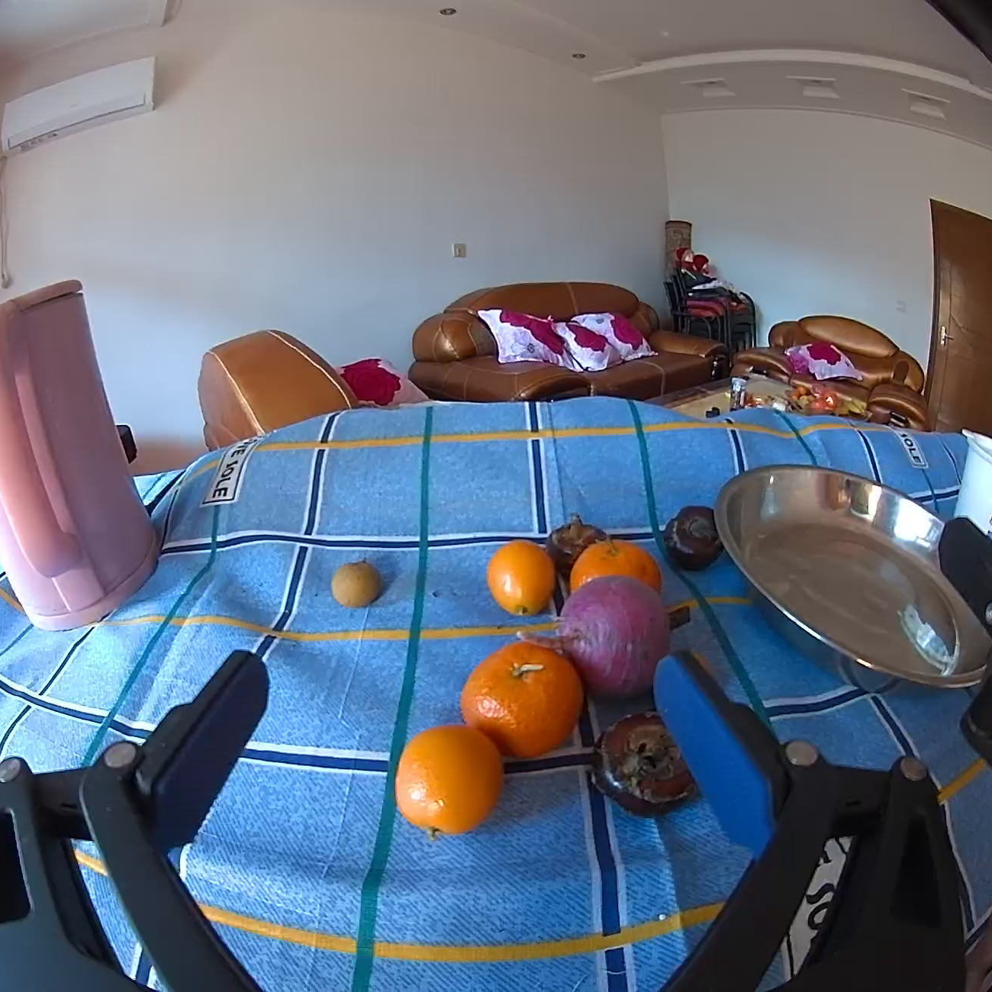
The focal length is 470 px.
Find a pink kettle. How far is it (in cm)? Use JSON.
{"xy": [63, 514], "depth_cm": 22.1}
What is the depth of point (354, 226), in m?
2.116
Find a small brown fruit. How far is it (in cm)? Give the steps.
Position in the image: (356, 584)
Endpoints: (331, 584), (380, 584)
Size in the image = 380 - 331 = 49 px
Physical size ≈ 2.8 cm
Distance from the camera = focal length × physical size / size in the image = 470 × 2.8 / 49 = 26.9 cm
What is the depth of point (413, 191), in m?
2.208
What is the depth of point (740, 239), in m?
3.050
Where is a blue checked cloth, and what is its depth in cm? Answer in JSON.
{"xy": [322, 890], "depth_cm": 11.7}
